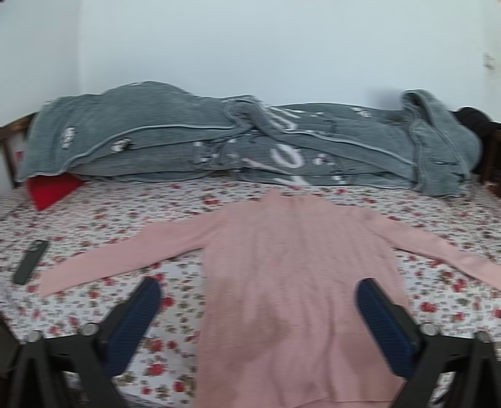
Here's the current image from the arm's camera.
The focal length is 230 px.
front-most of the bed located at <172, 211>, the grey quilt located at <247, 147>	The bed
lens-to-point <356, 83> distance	32.8 inches
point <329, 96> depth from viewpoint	34.7 inches
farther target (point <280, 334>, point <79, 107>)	Point <79, 107>
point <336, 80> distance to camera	33.2 inches
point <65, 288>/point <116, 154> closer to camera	Point <65, 288>
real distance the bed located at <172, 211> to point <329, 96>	30.7 inches
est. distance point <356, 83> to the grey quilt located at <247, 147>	24.0 inches
